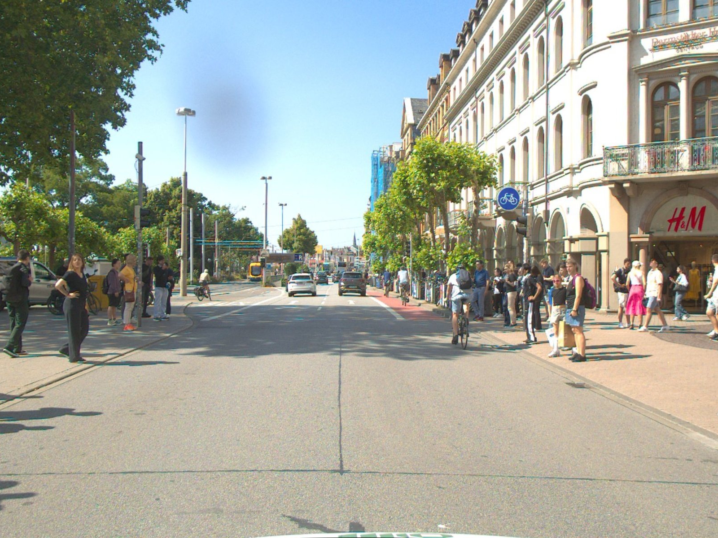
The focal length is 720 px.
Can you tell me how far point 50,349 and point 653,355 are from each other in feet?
36.5

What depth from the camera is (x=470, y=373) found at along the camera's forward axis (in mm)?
11384

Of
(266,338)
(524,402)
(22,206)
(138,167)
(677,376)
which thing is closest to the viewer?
(524,402)

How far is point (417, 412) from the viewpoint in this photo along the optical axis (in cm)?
801

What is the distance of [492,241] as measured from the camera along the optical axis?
43516 millimetres

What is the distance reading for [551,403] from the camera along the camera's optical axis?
8.94 m

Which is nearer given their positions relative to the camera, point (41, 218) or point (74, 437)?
point (74, 437)

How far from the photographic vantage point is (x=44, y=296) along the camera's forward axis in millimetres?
27914

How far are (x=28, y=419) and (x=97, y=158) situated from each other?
24.4 metres

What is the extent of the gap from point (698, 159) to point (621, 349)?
1138 cm

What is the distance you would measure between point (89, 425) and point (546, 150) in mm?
27169

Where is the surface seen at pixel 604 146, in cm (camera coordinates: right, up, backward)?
(874, 414, -2578)

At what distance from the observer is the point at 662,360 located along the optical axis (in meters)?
12.5

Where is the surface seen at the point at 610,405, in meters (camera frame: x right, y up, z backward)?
(3.09, -1.61, -8.93)

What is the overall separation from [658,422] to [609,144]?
19399 millimetres

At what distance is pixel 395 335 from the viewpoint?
17.6 metres

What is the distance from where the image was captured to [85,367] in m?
11.2

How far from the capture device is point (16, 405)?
8.31 m

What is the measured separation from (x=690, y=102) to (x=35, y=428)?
912 inches

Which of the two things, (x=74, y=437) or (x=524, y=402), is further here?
(x=524, y=402)

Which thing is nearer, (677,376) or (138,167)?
(677,376)

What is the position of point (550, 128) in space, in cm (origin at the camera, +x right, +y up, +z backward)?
(821, 574, -3097)

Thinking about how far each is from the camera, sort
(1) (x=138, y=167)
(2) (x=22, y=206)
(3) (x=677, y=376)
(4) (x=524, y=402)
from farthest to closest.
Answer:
1. (2) (x=22, y=206)
2. (1) (x=138, y=167)
3. (3) (x=677, y=376)
4. (4) (x=524, y=402)
